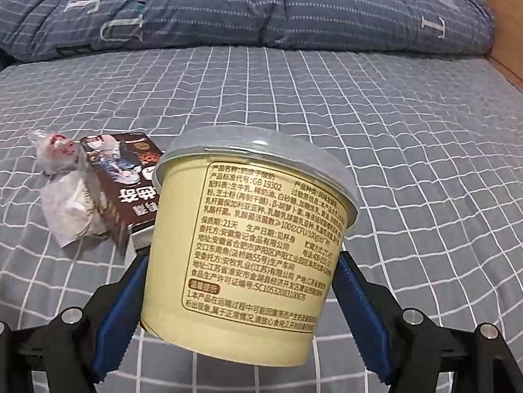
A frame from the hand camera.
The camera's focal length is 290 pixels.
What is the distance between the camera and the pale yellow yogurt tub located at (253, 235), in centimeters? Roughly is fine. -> approximately 8 cm
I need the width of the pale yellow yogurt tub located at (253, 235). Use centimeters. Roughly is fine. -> approximately 6 cm
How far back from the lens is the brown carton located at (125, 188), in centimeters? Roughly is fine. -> approximately 26 cm
